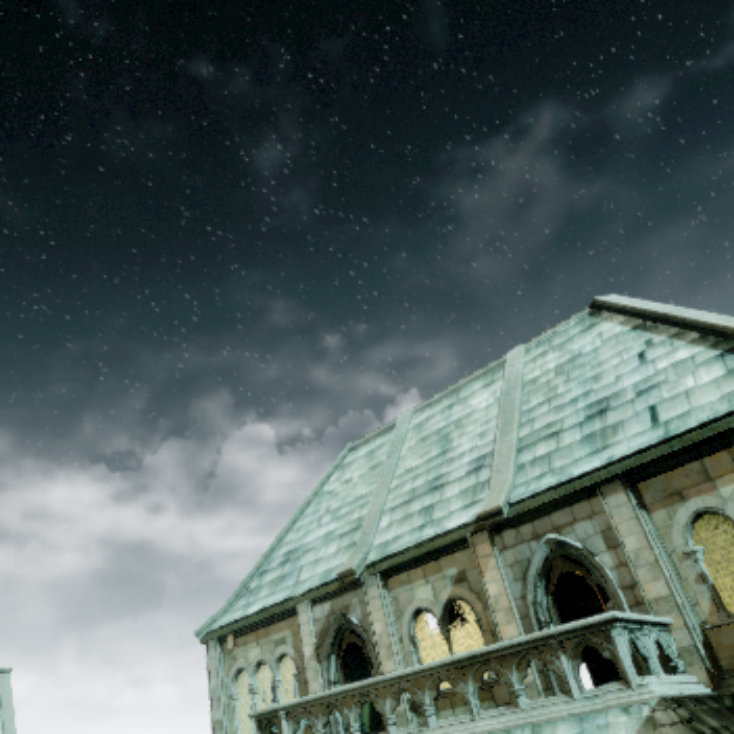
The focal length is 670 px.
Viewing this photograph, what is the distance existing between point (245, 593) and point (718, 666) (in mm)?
13970

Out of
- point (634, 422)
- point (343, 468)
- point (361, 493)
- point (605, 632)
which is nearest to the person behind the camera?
point (605, 632)

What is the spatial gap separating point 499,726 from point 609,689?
6.57ft

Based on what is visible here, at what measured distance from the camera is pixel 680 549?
13436 millimetres

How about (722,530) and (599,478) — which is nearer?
(599,478)

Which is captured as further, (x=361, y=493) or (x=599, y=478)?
(x=361, y=493)

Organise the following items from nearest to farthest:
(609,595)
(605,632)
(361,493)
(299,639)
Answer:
(605,632) → (609,595) → (299,639) → (361,493)

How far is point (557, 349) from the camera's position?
65.6 ft

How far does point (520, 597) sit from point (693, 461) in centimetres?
441

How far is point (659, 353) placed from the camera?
16520 mm

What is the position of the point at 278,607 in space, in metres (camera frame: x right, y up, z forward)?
(-2.71, -7.08, 19.44)

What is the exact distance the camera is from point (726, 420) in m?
13.3

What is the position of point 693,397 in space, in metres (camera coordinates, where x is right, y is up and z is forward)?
(6.31, -0.62, 14.58)

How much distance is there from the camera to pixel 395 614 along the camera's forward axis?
1703cm

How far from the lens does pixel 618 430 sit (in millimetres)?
15337

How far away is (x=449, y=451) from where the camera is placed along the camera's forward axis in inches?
774

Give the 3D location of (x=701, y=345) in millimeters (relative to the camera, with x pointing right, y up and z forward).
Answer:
(6974, 454, 15717)

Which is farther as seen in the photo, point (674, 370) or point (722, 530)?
point (722, 530)

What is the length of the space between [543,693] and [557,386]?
7468 mm

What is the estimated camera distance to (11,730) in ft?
120

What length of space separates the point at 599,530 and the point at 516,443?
3505mm

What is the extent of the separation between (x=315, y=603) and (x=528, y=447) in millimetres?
7210

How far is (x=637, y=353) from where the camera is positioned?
1714 centimetres
